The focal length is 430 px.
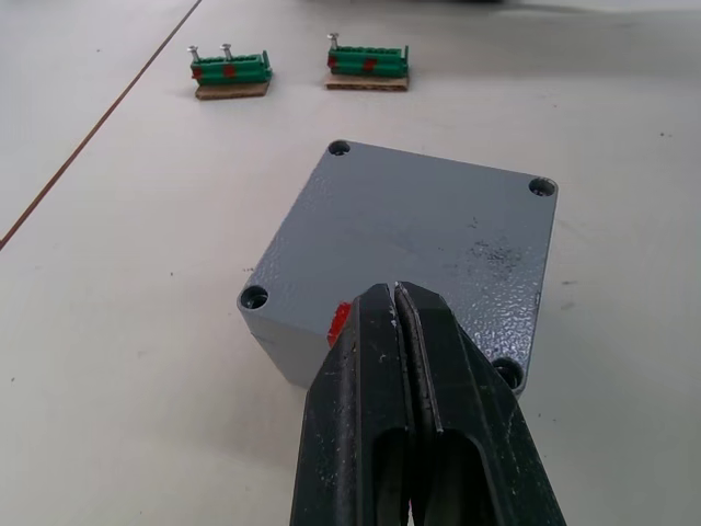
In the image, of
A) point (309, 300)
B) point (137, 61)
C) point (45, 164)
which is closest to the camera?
point (309, 300)

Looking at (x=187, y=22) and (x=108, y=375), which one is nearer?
(x=108, y=375)

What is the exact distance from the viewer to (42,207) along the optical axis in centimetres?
22.9

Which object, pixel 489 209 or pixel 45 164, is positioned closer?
pixel 489 209

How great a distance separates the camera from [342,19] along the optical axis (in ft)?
1.029

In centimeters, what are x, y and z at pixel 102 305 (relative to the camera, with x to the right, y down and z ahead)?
(-11.0, 2.0, 18.9)

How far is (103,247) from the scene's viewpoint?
20.9cm

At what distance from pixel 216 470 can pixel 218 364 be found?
38 millimetres

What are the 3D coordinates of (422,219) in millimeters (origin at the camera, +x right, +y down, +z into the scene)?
(21, -12, 129)

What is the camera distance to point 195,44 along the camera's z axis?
312mm

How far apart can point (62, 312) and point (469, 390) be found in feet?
0.632

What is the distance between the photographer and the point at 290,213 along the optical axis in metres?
0.135

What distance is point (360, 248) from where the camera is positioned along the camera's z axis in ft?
0.409

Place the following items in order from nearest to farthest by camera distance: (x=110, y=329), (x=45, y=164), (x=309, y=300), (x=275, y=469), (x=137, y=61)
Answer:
(x=309, y=300) → (x=275, y=469) → (x=110, y=329) → (x=45, y=164) → (x=137, y=61)

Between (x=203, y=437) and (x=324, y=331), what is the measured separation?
0.077 metres

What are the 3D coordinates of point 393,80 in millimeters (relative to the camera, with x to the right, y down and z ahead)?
(26, -108, 258)

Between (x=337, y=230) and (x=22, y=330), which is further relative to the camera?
(x=22, y=330)

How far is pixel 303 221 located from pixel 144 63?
10.01 inches

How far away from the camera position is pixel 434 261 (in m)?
0.120

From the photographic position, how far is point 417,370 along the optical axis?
0.066m

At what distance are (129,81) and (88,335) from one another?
196 millimetres

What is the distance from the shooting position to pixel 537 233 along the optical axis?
0.123 metres

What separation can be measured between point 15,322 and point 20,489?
0.074 meters
